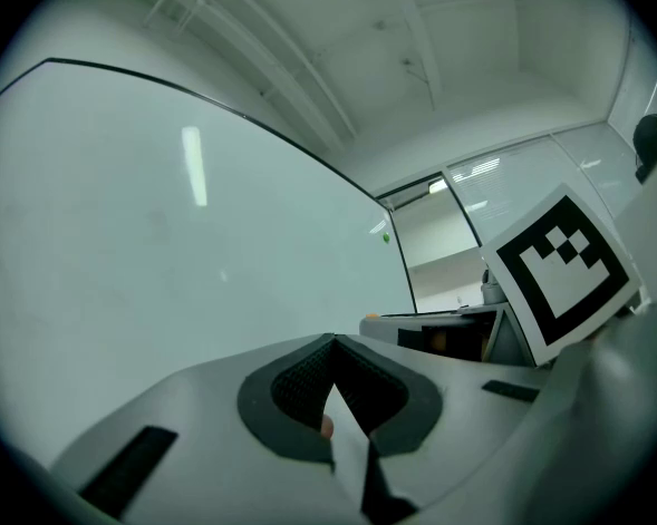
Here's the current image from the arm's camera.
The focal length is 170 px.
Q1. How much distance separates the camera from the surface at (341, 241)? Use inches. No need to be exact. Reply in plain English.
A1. Measured from the camera, the surface at (341, 241) is 13 inches away.

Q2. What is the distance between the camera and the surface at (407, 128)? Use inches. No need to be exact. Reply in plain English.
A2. The surface at (407, 128) appears at a camera distance of 55 inches.

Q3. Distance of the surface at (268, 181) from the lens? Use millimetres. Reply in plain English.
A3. The surface at (268, 181) has a depth from the camera of 255 millimetres.

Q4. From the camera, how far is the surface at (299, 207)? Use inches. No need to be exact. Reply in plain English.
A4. From the viewpoint of this photo, the surface at (299, 207) is 11 inches away.

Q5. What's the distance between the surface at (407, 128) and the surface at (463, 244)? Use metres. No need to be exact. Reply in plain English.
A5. A string stretched from the surface at (407, 128) to the surface at (463, 244) would measure 2.01 metres.

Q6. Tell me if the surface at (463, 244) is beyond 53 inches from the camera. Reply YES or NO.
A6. YES

